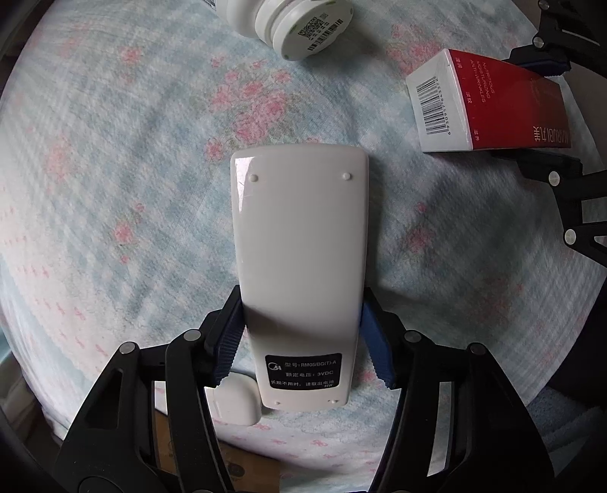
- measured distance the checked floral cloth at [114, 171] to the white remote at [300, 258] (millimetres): 121
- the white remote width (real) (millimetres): 54
